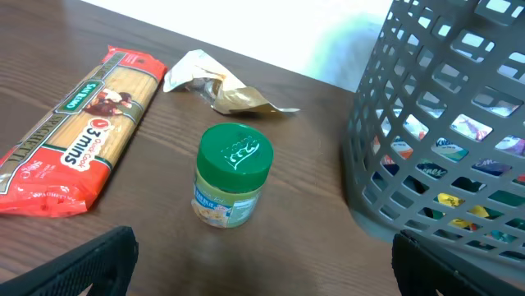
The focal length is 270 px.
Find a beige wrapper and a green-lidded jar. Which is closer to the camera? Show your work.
Beige wrapper: pixel (198, 72), depth ~ 40.6 cm
Green-lidded jar: pixel (235, 150), depth ~ 22.7 cm
Depths: 22.7 < 40.6
Answer: green-lidded jar
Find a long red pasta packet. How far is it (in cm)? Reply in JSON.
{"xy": [57, 164], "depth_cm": 23.3}
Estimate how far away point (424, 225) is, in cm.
27.9
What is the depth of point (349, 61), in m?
0.576
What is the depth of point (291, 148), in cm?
39.3
